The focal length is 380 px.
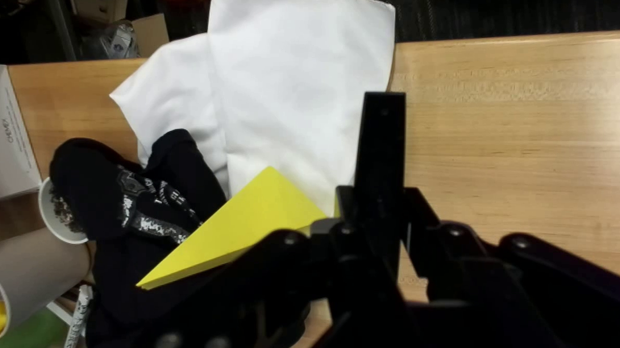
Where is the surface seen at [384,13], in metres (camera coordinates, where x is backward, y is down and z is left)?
(-0.339, -0.144, -0.066)

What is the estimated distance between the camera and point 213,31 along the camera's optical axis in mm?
356

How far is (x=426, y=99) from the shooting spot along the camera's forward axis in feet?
1.133

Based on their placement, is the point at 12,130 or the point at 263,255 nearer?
the point at 263,255

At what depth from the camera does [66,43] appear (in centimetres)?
110.8

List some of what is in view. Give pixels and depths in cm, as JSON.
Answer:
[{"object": "wooden tabletop", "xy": [520, 112], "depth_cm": 32.6}, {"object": "white cloth", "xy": [271, 70], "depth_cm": 36.2}]

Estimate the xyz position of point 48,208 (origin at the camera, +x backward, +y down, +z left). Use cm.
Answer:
(-44.4, 4.0, 30.4)

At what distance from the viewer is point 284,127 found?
1.226 feet

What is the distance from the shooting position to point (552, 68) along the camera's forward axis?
1.022 ft

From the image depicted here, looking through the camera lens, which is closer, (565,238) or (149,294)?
(565,238)

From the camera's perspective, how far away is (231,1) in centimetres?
35.3

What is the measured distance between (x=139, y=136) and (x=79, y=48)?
971 mm

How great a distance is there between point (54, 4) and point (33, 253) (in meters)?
0.960

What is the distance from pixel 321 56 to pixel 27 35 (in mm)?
1196

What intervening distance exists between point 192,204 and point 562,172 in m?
0.338

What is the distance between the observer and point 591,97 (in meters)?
0.308

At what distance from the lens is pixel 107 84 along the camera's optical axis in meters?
0.440

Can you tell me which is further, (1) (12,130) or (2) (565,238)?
(1) (12,130)
